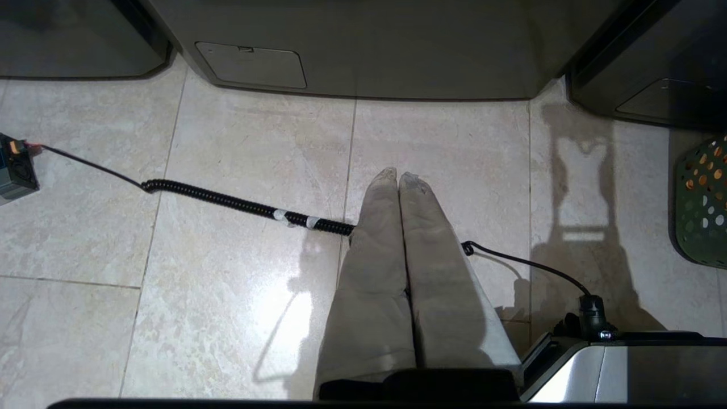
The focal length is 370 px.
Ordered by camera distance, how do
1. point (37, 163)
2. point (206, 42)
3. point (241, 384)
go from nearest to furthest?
point (206, 42)
point (241, 384)
point (37, 163)

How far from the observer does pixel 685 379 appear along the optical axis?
38.9 centimetres

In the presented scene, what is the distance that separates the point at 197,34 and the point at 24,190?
43.2cm

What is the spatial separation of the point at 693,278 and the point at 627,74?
1.236 ft

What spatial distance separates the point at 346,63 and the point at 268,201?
0.892 ft

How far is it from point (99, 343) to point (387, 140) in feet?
2.016

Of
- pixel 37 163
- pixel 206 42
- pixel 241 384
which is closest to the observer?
pixel 206 42

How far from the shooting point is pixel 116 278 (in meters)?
0.651

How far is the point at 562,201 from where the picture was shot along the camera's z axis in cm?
67.9

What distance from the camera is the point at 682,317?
2.096 feet

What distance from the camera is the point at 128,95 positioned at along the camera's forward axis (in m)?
0.708

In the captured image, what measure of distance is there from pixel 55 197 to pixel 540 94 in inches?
36.17

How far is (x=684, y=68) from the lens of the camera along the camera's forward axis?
542mm

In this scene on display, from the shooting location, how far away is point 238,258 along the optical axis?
653 mm

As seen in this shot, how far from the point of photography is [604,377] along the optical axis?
0.388 meters

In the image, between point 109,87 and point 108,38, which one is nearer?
point 108,38

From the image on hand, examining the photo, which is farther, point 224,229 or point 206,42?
point 224,229

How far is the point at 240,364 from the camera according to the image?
0.624 meters

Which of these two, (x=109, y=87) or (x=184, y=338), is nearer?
(x=184, y=338)

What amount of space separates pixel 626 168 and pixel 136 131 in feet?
3.000

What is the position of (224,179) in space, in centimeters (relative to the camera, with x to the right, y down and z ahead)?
(-25.5, -5.2, 68.0)

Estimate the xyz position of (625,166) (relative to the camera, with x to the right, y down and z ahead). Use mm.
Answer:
(484, -77, 693)

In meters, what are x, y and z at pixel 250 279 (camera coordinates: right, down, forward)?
(-0.197, 0.122, 0.647)
